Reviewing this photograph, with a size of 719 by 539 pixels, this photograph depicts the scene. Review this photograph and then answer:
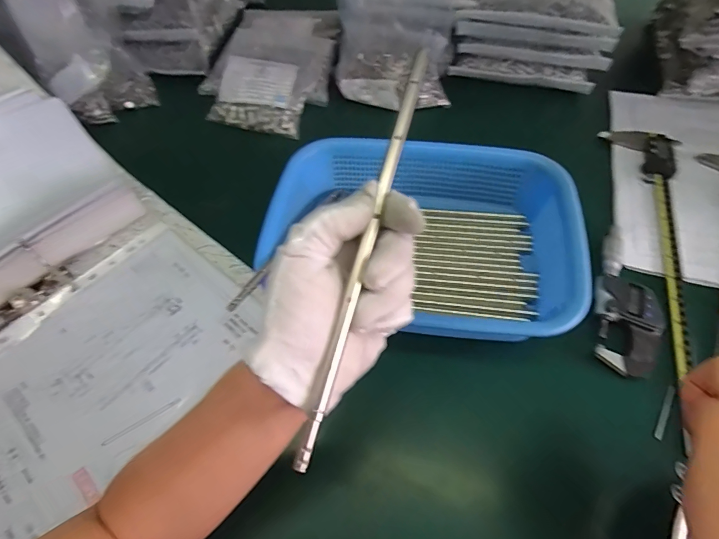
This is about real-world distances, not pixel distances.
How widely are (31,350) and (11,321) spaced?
3.8 centimetres

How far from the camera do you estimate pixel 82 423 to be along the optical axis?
1.150 ft

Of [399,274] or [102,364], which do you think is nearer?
[399,274]

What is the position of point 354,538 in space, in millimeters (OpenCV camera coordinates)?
(-5, 231, 342)

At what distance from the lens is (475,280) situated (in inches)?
16.08

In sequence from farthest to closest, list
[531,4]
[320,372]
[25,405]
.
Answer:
[531,4] → [25,405] → [320,372]

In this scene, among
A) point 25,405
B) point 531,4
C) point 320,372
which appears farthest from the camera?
point 531,4

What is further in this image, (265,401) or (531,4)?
(531,4)

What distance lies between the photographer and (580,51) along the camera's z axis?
1.685ft

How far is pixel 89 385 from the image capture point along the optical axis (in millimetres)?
369

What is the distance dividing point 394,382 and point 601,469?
0.190 m

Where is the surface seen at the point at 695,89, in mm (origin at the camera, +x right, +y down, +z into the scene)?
(416, -223, 493)

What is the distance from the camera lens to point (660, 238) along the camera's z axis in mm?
421

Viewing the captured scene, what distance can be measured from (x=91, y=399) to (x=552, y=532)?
1.388 ft

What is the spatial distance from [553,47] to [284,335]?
549 millimetres

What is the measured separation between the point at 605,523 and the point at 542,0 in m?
0.557

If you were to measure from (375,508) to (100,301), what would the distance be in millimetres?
343

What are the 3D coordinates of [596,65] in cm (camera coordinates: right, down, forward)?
(30.7, -26.5, 51.7)

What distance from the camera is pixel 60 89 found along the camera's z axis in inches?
21.20

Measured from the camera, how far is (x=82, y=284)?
41.8 cm

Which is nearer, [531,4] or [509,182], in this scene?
[509,182]

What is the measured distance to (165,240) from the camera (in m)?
0.453

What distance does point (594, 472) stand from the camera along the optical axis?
34.5 cm
